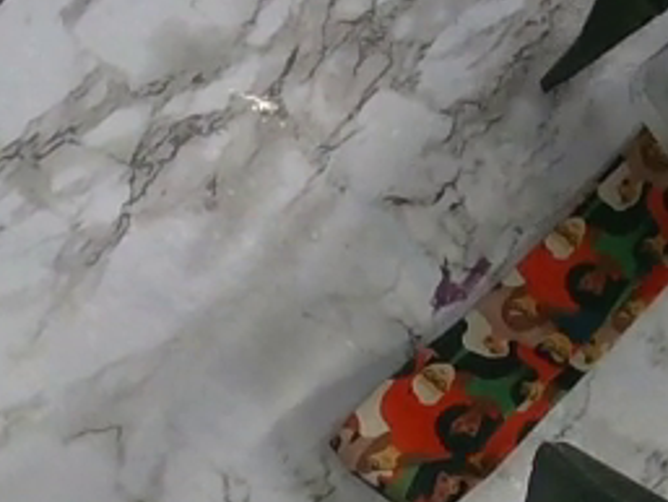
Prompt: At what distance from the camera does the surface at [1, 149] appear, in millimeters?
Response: 310

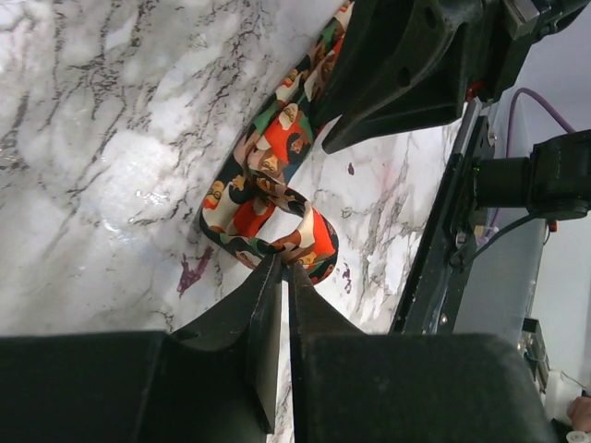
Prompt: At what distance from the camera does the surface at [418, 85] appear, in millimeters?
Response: 188

